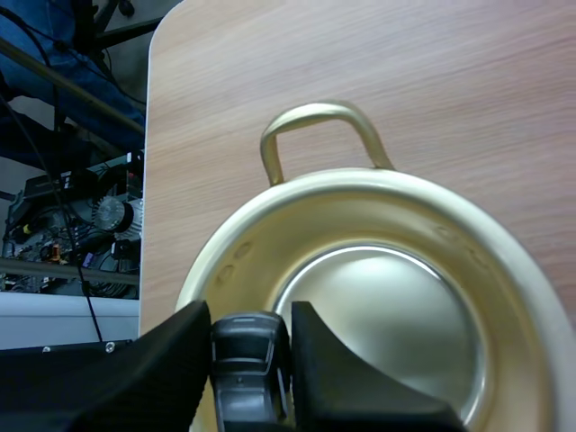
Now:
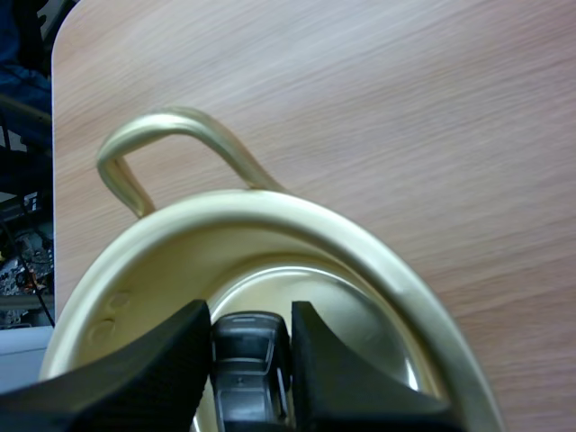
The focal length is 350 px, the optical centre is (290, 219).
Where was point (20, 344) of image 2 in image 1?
[56, 309]
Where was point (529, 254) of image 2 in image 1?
out of view
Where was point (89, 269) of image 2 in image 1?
[224, 222]
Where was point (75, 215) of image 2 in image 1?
[164, 187]
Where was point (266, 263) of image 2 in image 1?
[353, 237]
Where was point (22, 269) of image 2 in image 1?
[48, 243]
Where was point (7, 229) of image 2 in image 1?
[35, 205]
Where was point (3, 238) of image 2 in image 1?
[30, 213]
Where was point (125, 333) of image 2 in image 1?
[236, 281]
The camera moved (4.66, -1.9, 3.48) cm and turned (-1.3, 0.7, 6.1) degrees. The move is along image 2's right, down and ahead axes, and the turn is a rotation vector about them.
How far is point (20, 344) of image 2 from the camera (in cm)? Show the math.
Match in image 1: (56, 309)
Lens distortion: small
Without the rotation = (56, 309) rotated by (1.3, -0.7, -6.1) degrees = (62, 326)
Shift in x = 62 - 20 = 42 px
Pixels from centre = 62 - 290 = -228 px
Depth = (focal length * move right - pixels from centre * move ahead) / shift = (350 * 4.66 - (-228) * 3.48) / 42 = (1631 - (-793.44)) / 42 = 2424.44 / 42 = 57.7 cm
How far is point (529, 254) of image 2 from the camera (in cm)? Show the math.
Match in image 1: out of view, so can't triangulate
Depth by eye ~ 13.9 cm
